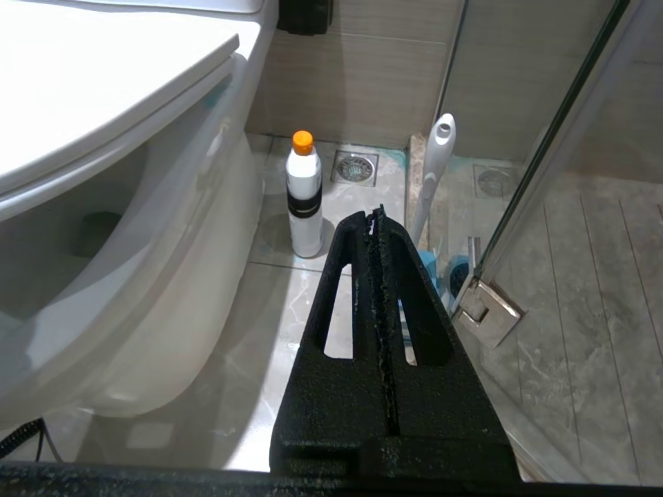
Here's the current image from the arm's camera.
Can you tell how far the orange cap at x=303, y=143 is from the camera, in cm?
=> 67.5 centimeters
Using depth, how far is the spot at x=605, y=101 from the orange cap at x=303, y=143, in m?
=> 0.456 meters
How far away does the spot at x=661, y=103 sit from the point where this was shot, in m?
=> 0.260 meters
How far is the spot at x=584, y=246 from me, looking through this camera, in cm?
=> 34.8 centimeters
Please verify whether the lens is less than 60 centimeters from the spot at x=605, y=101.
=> yes
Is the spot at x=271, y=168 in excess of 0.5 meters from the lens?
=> yes
